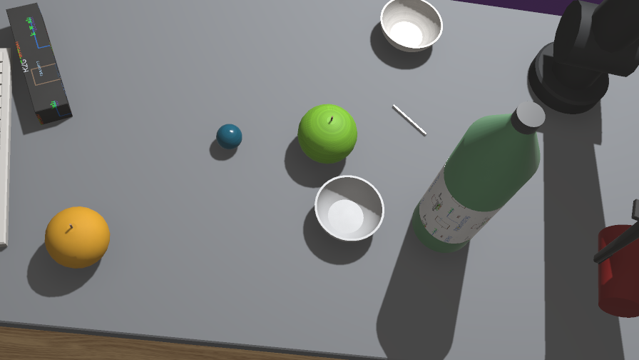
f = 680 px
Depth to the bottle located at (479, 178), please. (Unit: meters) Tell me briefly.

It's about 0.742 m away.

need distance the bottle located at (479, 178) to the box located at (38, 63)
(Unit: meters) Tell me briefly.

That's roughly 0.625 m.

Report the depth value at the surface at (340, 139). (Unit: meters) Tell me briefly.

About 0.919 m from the camera.

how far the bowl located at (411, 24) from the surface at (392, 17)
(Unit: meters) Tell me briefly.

That's roughly 0.034 m.

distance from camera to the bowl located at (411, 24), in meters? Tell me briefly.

Somewhere near 1.099 m.

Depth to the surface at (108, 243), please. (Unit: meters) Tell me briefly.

Estimated at 0.858 m.

